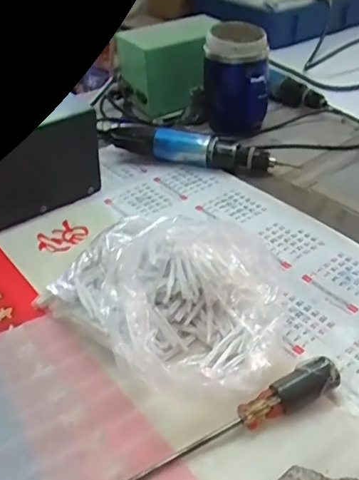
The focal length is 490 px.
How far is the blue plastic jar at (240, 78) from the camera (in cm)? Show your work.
Edge pixels: (236, 21), (236, 134)
Actual size across the line of sight ≈ 15.1 cm
Size in the image = 134 - 21 = 113 px
Depth = focal length · actual size / size in the image = 490 · 15.1 / 113 = 65.5 cm
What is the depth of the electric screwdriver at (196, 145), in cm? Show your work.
Edge pixels: (108, 135), (286, 164)
Actual size across the line of sight ≈ 23.0 cm
Size in the image = √((286 - 108)² + (164 - 135)²) = 180 px
Depth = focal length · actual size / size in the image = 490 · 23.0 / 180 = 62.6 cm
